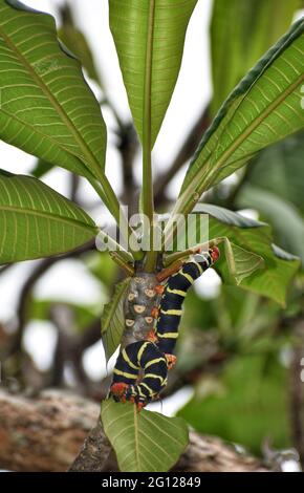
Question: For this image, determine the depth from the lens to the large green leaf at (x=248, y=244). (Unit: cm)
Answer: 78.9 cm

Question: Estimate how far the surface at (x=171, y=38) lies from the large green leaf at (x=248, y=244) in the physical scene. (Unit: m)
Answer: 0.160 m

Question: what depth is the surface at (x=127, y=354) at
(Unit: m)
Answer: 0.668 m

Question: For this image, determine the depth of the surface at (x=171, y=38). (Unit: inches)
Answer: 27.2 in

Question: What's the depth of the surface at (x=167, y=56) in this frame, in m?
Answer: 0.696 m

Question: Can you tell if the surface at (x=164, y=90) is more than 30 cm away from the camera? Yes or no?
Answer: Yes

